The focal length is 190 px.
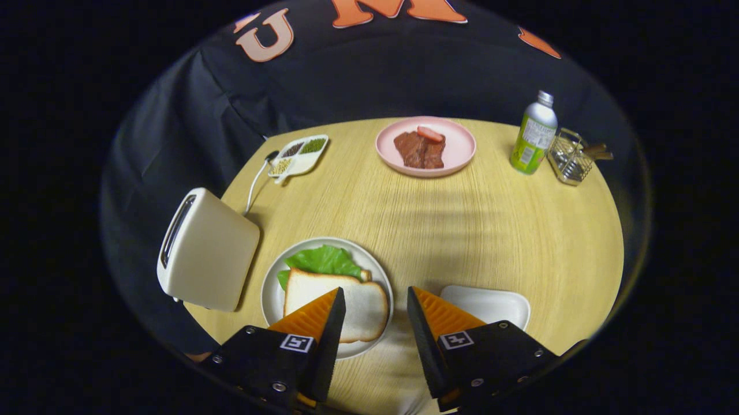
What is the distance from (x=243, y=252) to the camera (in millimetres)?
278

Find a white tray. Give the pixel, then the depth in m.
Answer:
[491,302], 0.180 m

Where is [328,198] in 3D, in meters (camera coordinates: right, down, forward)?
(-0.088, -0.036, 0.351)

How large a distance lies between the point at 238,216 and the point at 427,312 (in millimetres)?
335

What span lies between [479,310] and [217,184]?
1.162 metres

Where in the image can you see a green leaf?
(323, 260)

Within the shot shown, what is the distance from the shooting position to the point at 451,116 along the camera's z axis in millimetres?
477

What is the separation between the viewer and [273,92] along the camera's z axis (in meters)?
0.581

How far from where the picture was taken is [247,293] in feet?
0.880

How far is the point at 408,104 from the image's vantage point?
49.2 cm

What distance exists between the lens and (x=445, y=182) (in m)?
0.303

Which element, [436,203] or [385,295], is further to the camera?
[436,203]

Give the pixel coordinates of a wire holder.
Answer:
(571, 157)

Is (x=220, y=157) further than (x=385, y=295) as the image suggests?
Yes

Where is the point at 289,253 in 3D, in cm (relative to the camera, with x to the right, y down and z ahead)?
(-13.0, 6.7, 26.5)

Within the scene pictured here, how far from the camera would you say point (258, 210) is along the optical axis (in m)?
0.387

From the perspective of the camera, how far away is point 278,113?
0.737m

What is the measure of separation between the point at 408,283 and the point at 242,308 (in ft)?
1.025

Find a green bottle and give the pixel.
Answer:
[534, 134]

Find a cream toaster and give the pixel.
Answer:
(208, 250)

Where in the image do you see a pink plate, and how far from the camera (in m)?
(456, 153), 0.331 m

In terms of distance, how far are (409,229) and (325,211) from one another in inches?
6.05
